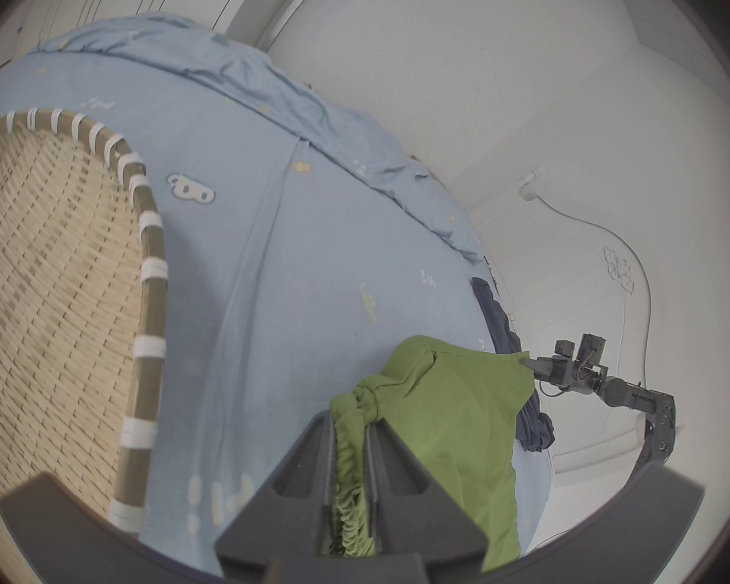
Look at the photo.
Tell me how far into the scene point (546, 238) sits, measured from the camera. I need it in metres. Tell me briefly.

Looks like 0.895 metres.

Of the two, point (439, 187) and point (527, 274), which one is farther back? Answer in a sentence.

The farther one is point (527, 274).

How far off is point (275, 324) from whoever took this picture (metres)? Tell me briefly.

0.165 metres from the camera.

Estimate the distance between the camera and point (357, 344). I need it in metres. Answer in a sentence.

The depth is 0.217 metres.

For this image, is the camera closer to point (239, 293) or not, when compared with point (400, 110)?

yes

